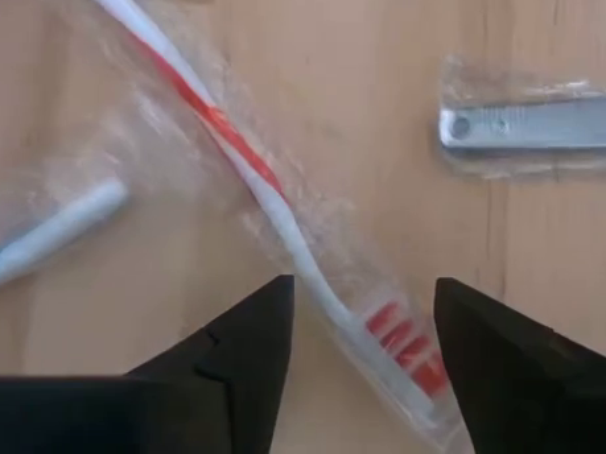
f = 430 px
Horizontally, the red-and-white toothbrush @ (260, 189) is offset from the gripper to the left.
To face the red-and-white toothbrush @ (260, 189) head-on, the arm should shift in its camera frame up.
The blue-and-white toothbrush @ (21, 248) is positioned to the gripper's left.
Along the tool axis, the blue-and-white toothbrush @ (21, 248) sits beyond the tool tip by 0.3 inches.
The red-and-white toothbrush @ (260, 189) lies ahead of the gripper tips, along the gripper axis, by 0.8 inches.
